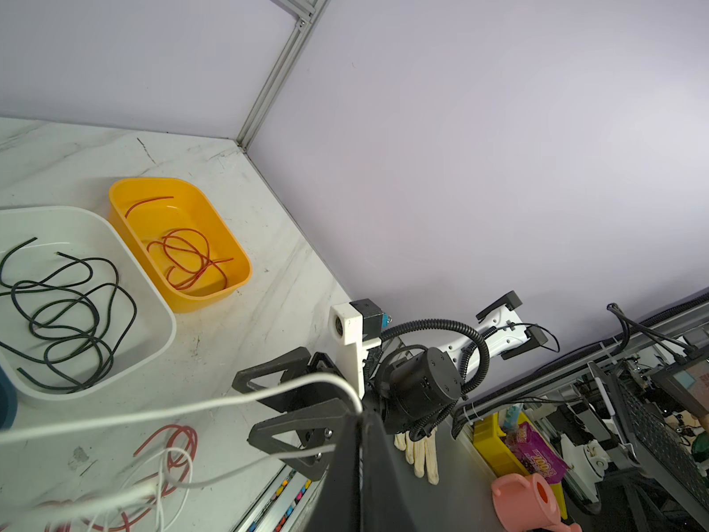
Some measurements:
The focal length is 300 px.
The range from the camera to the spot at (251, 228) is 0.75 metres.
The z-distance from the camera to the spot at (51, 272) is 0.43 metres.
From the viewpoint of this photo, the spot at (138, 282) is 0.45 metres away.
